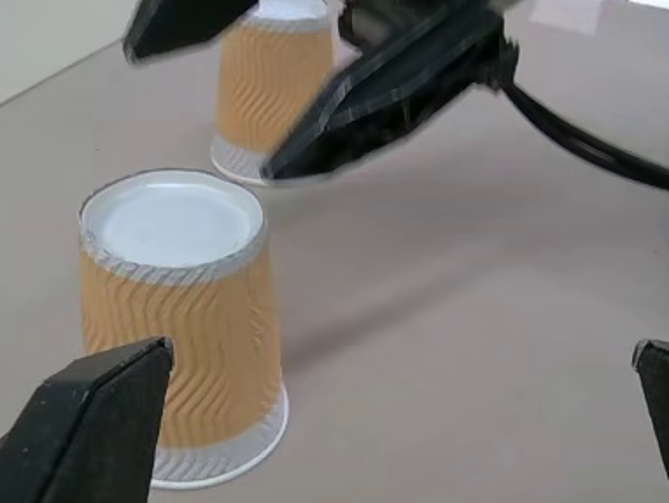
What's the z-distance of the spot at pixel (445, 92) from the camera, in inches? About 8.0 in from the camera.
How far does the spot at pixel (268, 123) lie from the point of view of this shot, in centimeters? The depth is 35.9 cm.
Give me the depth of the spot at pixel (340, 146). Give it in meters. I'd estimate 0.195 m.
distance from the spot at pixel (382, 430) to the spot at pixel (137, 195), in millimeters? It's about 118 mm.
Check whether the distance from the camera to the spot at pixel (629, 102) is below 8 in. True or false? False
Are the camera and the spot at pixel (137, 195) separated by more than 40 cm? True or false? False
